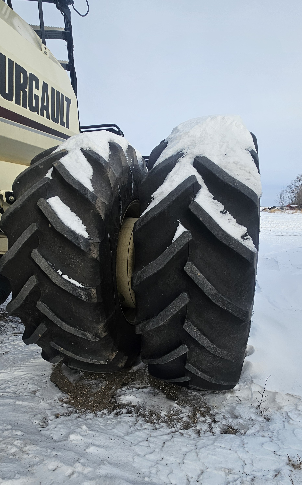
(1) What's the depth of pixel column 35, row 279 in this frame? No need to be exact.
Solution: 233 cm
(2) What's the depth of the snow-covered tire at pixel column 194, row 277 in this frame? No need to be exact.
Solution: 213 cm
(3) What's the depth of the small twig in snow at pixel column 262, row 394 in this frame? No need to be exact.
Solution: 253 cm
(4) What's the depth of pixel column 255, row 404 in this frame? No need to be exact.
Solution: 252 cm
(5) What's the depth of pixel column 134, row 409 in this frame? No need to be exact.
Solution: 245 cm
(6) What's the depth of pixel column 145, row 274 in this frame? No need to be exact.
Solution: 223 cm
